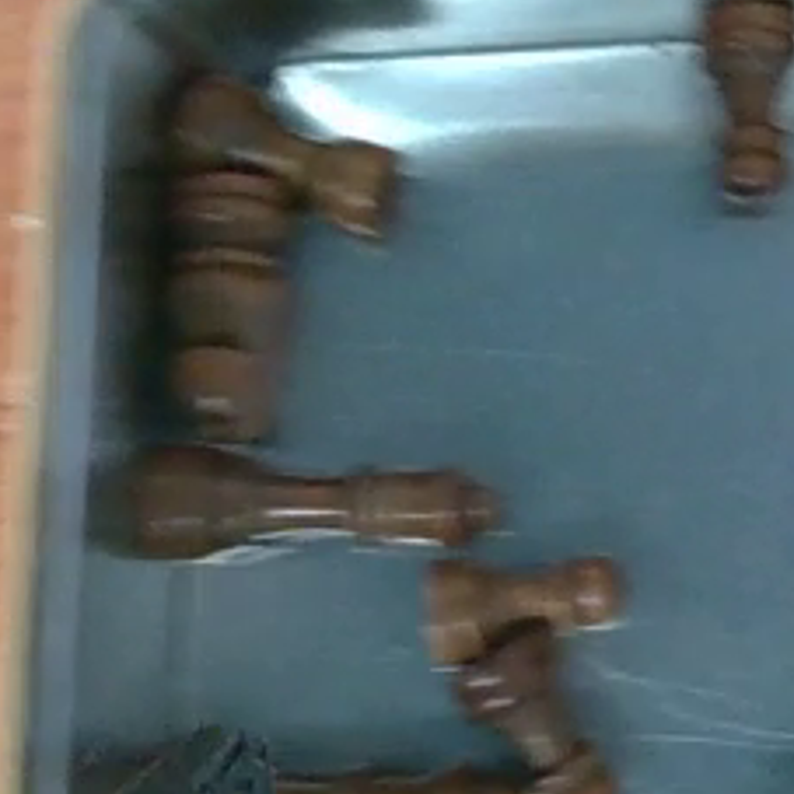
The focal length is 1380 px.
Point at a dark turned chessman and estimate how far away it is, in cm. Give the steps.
Pixel: (201, 501)
Endpoints: (127, 503), (498, 503)
Apparent span = 498 - 127 = 371 px
True span ~ 5.1 cm
Depth = focal length * true span / apparent span = 1380 * 5.1 / 371 = 19.0 cm
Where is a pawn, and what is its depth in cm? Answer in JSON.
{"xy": [512, 687], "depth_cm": 18.4}
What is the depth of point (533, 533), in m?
0.201
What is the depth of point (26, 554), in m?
0.158
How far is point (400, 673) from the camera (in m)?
0.199
